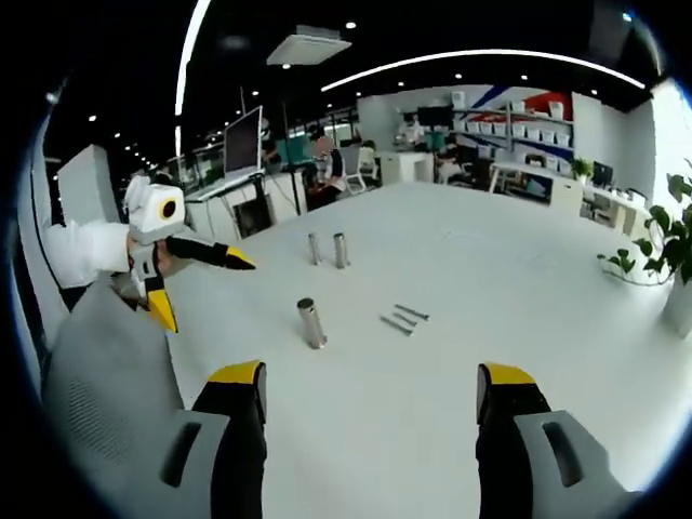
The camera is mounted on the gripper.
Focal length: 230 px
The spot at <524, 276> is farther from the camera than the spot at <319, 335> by 8 cm.
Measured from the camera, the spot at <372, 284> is 37 cm away.
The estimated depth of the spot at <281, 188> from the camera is 206 cm.
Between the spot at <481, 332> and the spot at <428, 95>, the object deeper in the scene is the spot at <428, 95>.
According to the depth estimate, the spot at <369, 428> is 17 cm from the camera.
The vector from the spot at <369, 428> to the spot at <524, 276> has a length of 36 cm.
